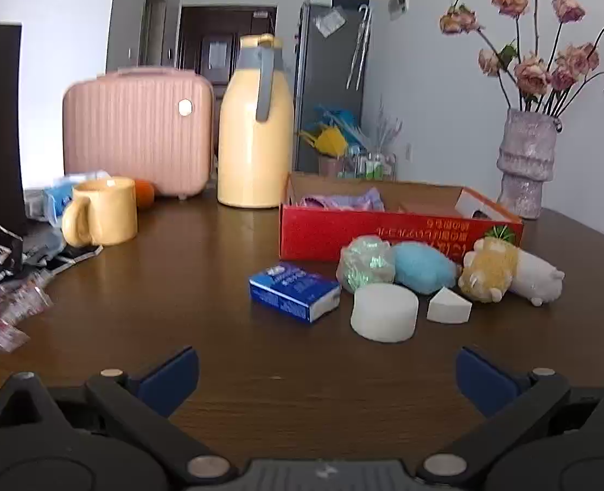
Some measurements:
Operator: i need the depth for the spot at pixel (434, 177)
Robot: 180.9 centimeters.
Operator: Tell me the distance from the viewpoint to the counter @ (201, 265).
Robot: 47.3 centimeters.
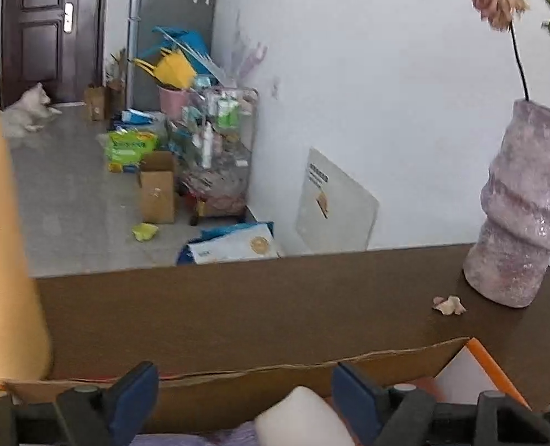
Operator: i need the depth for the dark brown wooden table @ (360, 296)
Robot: 42.5 centimeters.
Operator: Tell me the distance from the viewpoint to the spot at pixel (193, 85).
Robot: 206.5 centimeters.
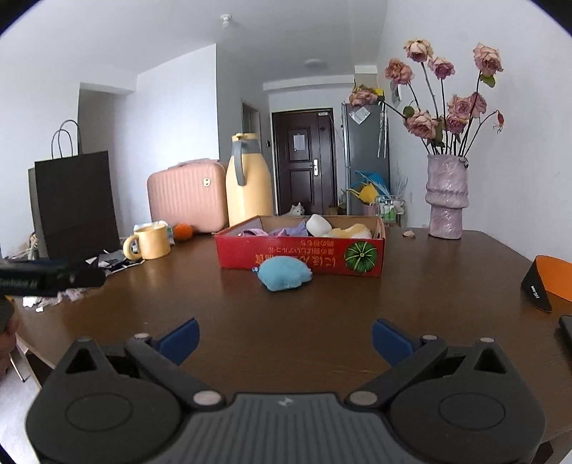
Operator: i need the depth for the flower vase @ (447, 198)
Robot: 61.7 centimeters.
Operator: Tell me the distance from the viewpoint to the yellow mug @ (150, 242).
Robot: 62.3 centimeters.
